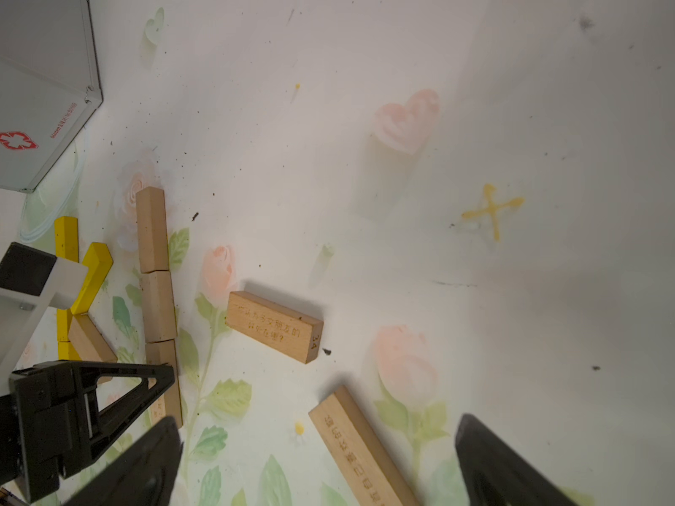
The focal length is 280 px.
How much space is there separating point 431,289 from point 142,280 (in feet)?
0.842

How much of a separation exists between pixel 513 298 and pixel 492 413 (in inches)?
2.15

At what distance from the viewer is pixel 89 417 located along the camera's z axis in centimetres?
17.5

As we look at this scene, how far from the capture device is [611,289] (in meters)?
0.131

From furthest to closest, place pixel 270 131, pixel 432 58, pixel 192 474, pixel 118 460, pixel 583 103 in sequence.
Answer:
pixel 192 474, pixel 270 131, pixel 432 58, pixel 583 103, pixel 118 460

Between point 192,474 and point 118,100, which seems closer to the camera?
point 192,474

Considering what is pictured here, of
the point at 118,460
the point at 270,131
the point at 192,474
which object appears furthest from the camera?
the point at 192,474

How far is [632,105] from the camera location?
0.433 feet

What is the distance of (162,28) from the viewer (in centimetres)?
28.3

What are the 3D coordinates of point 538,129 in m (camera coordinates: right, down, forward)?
(0.095, -0.054, 0.145)

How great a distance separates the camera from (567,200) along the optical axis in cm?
13.9

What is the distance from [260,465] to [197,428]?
0.243ft

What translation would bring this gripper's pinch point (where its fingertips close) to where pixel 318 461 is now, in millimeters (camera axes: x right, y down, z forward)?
(-6, 77, 93)

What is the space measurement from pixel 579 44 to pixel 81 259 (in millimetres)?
498

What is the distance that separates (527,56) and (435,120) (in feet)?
0.151

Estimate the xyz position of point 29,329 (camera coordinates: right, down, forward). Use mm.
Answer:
(-207, 47, 173)

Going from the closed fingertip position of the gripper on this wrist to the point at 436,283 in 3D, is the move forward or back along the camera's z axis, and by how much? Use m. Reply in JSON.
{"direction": "forward", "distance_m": 0.067}

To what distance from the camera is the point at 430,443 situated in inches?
6.18

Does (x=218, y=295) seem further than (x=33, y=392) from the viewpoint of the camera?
Yes

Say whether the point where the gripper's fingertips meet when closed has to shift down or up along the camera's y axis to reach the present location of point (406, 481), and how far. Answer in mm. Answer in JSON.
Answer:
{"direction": "down", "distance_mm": 68}

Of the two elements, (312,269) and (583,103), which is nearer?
(583,103)

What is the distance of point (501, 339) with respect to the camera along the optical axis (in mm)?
146

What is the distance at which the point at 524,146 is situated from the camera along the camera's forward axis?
0.147 meters

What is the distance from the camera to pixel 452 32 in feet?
0.539

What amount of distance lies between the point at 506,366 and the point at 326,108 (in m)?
0.177

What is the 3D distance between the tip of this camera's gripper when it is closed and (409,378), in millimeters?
86

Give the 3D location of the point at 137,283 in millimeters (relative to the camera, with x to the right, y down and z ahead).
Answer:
(-215, 31, 287)
